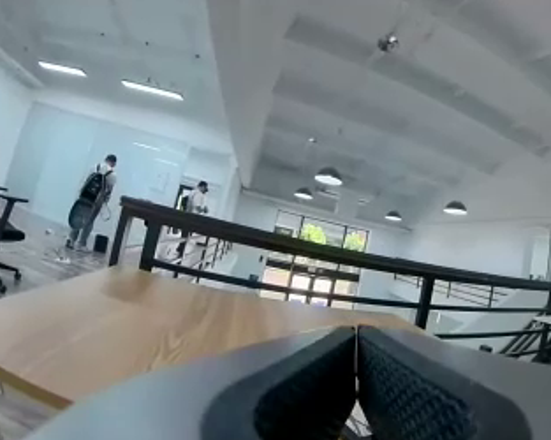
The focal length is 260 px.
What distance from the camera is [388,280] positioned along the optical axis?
6.818m

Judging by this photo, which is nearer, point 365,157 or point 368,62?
point 368,62

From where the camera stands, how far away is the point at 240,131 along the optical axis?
3577mm

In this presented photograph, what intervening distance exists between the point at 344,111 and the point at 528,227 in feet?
16.017

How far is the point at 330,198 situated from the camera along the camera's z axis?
7.181 m

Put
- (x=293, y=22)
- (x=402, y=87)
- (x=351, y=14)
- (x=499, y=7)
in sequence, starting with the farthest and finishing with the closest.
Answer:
(x=402, y=87)
(x=293, y=22)
(x=351, y=14)
(x=499, y=7)

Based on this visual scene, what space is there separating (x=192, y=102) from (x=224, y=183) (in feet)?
6.233

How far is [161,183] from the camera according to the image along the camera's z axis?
5.888 meters

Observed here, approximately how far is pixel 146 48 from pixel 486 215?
8.261 metres

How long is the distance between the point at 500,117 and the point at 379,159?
327.5 centimetres

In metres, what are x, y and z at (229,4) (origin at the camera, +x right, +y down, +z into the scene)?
(-0.336, -1.210, 1.303)

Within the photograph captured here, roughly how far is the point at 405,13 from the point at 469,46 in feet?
3.186

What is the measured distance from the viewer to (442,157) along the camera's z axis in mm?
5264

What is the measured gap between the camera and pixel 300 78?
4498 mm

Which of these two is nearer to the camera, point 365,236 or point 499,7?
point 499,7

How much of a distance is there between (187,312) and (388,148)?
610.5cm

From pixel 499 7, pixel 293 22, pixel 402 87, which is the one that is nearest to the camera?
pixel 499 7

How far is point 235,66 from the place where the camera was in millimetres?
1965

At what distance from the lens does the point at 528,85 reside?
92.67 inches

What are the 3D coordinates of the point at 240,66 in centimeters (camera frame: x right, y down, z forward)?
(-32.9, -119.8, 197.0)

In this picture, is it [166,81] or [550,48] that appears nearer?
[550,48]

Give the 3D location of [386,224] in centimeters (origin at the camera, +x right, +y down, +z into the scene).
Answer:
(327.0, 16.4, 747.5)

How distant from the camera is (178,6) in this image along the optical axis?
3392 mm
